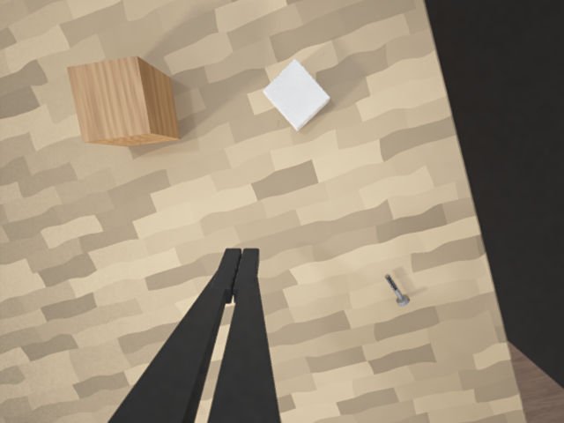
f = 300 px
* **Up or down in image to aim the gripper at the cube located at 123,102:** up
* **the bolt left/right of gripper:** right
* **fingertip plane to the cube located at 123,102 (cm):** 6.1
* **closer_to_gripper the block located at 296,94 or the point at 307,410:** block located at 296,94
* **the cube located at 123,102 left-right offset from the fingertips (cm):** 7.4 left
